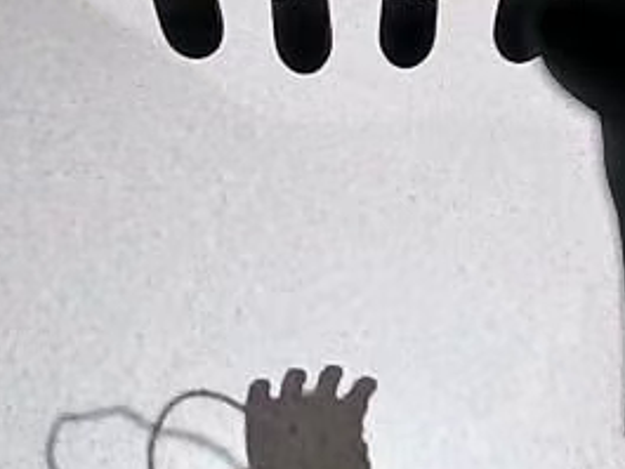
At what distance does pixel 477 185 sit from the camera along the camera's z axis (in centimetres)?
56.8

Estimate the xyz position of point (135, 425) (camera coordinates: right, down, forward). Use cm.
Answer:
(-11.3, 12.2, 46.6)

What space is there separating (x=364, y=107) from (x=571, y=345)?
0.790 feet

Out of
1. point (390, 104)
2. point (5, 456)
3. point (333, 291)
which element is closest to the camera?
point (5, 456)

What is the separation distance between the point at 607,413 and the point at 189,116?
0.372 metres

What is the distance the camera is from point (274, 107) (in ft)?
1.917

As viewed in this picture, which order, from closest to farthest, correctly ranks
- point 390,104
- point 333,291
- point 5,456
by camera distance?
point 5,456
point 333,291
point 390,104

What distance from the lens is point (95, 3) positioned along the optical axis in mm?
619

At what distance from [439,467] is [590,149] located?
11.32 inches

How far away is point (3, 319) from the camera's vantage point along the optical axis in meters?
0.490

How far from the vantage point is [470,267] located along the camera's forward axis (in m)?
0.536

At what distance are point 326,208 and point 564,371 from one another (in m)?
0.204

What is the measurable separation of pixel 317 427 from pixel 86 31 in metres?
0.368

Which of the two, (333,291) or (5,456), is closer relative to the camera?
(5,456)

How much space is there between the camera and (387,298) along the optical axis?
519 mm

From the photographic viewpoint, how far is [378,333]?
0.507m

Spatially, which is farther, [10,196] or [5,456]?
[10,196]

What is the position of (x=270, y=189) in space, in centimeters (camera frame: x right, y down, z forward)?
(-3.2, -3.3, 55.0)

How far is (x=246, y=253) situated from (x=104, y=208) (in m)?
0.107

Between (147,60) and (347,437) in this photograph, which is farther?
(147,60)

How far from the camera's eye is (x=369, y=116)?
587mm

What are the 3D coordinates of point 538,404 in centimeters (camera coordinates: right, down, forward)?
(15.3, 11.5, 49.4)

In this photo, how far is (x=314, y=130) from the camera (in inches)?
22.71
